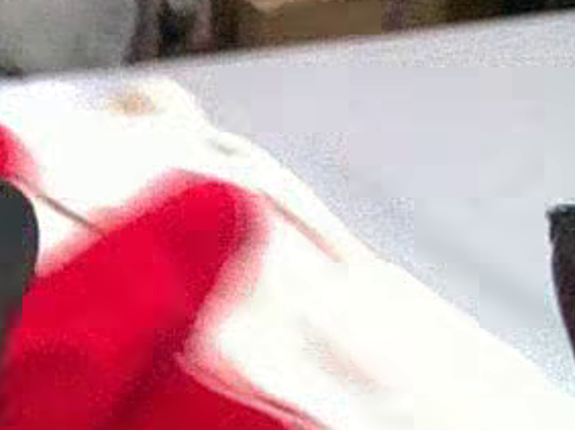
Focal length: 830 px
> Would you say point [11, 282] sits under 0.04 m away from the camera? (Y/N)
N
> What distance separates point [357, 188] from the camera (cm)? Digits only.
40.8
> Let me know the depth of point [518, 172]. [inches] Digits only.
17.2
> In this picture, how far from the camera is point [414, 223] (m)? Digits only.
0.379
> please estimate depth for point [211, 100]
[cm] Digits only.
49.8
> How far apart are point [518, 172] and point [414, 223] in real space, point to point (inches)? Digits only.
3.5
